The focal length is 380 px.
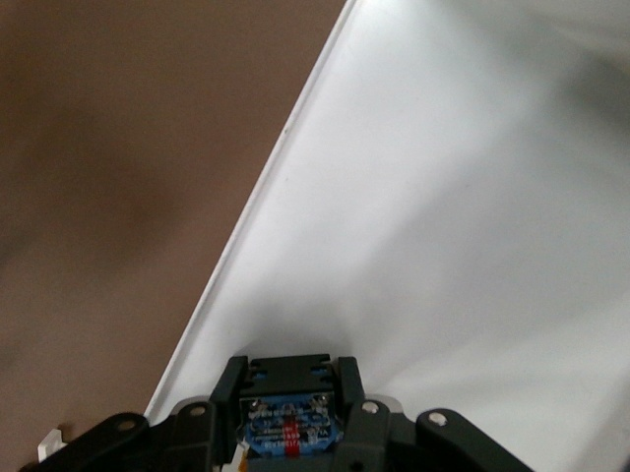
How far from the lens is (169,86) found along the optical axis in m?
0.145

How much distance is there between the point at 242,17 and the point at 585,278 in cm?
16.6

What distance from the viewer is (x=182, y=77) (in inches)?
5.69

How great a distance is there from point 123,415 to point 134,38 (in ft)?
0.433

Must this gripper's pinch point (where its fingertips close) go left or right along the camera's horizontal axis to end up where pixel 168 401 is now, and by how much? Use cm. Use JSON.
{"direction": "left", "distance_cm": 5.1}

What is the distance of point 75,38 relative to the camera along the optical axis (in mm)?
143

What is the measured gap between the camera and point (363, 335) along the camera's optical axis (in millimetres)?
153

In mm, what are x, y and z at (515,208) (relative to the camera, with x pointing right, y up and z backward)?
(77, 11, -147)

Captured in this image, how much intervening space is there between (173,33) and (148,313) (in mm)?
112

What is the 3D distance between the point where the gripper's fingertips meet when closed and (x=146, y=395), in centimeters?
6.5

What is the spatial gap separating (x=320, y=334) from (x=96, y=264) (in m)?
0.098

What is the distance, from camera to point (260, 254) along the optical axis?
0.152 meters

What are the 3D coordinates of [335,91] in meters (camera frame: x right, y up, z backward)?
(0.007, 0.056, -0.145)

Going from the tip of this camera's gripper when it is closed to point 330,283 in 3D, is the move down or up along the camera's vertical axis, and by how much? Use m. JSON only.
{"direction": "up", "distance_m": 0.041}

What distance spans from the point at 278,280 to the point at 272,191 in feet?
0.117

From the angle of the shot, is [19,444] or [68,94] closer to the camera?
[68,94]

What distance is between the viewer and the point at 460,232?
0.148 metres

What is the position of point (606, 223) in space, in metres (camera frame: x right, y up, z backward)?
(0.112, 0.005, -0.146)

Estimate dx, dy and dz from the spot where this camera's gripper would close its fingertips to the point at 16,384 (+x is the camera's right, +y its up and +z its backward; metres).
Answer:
(-0.123, -0.006, -0.004)

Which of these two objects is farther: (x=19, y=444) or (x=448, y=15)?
(x=19, y=444)

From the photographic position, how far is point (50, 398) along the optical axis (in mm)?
169

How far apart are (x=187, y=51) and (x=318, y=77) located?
0.050m

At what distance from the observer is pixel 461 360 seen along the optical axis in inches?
5.99

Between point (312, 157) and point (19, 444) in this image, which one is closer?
point (312, 157)

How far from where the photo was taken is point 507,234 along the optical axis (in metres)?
0.148
